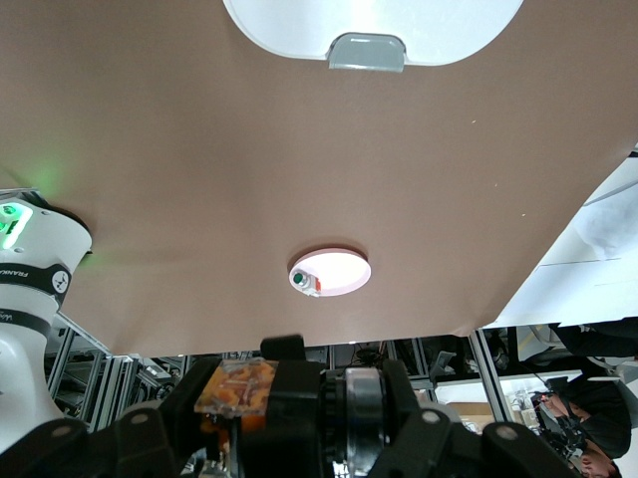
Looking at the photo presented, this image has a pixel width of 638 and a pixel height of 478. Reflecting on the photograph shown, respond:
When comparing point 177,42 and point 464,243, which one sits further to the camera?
point 464,243

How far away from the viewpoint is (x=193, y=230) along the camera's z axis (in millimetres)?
722

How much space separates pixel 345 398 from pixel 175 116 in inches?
19.65

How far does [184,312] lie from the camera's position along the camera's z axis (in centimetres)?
98.1

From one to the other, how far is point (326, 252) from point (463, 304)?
0.494m

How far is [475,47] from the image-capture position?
320 mm

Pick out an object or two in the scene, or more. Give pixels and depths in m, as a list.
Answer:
- switch [238, 389]: 0.132 m

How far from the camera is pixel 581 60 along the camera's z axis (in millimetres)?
504

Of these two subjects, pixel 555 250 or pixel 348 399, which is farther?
pixel 555 250

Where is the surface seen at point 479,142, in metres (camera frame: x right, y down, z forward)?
(0.248, -0.158, 0.604)

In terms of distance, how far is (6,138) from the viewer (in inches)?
20.96

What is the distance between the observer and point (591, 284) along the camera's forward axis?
3.420ft

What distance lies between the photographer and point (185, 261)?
801 mm

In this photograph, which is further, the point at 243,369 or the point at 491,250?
the point at 491,250

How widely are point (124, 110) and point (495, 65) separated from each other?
49.3 cm

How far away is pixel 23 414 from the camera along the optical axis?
527 millimetres

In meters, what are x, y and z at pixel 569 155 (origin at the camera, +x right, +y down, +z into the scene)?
(0.414, -0.147, 0.641)

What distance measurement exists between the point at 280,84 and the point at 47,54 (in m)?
0.271
